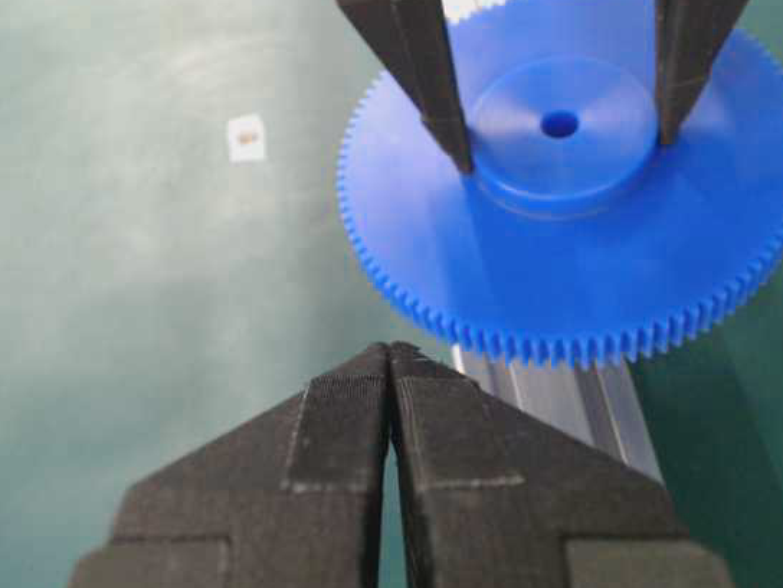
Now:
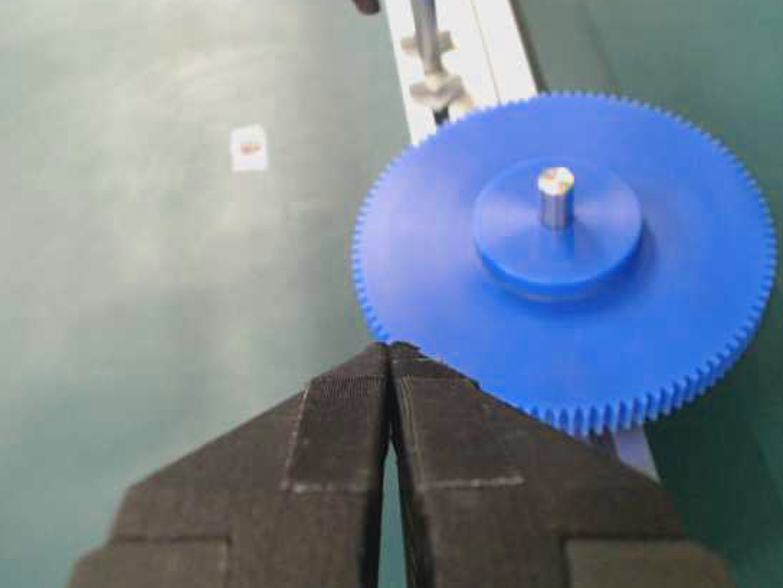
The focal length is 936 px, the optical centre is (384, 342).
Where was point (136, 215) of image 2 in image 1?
[132, 206]
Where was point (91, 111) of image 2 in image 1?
[87, 101]
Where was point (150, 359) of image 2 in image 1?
[148, 351]
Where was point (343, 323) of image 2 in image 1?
[343, 314]
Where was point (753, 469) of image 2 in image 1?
[758, 458]
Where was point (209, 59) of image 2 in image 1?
[205, 48]
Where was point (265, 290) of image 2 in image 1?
[264, 281]
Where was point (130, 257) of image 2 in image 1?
[127, 248]
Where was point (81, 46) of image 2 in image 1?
[76, 36]
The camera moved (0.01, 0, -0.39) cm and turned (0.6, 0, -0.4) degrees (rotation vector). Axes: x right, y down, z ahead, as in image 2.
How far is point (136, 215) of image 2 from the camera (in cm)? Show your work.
Same point in image 1: (132, 206)
Lens distortion: small
Corrected for the turn = (132, 206) rotated by (-0.6, 0, 0.4) degrees = (133, 214)
Disparity in x = 133 − 136 = -3 px, too small to triangulate
Depth by eye ≈ 44.7 cm
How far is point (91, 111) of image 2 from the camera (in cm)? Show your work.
Same point in image 1: (87, 101)
Lens distortion: small
Corrected for the turn = (87, 101) rotated by (-0.6, 0, 0.4) degrees = (89, 109)
Disparity in x = 89 − 91 = -2 px, too small to triangulate
Depth by eye ≈ 49.5 cm
